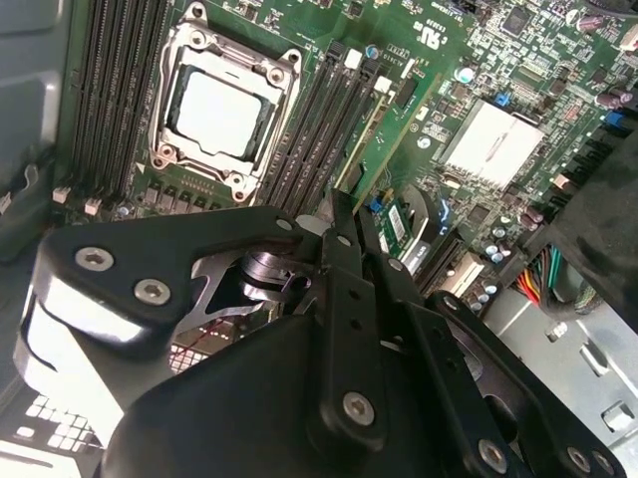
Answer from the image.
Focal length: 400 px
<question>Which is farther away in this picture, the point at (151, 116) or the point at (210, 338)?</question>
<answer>The point at (210, 338)</answer>
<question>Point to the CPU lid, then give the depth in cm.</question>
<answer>(221, 112), 23.1 cm</answer>
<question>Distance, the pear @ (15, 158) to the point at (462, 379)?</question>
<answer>No pear in this image</answer>
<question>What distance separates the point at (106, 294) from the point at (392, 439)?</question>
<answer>~5.7 cm</answer>
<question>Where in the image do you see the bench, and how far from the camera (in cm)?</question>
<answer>Not visible</answer>
